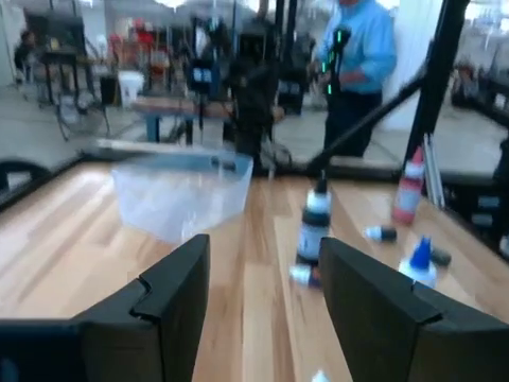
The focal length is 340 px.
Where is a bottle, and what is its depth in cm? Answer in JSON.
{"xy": [408, 195], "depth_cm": 57.0}
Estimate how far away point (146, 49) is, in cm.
426.0
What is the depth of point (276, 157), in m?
0.792
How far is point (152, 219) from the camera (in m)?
0.472
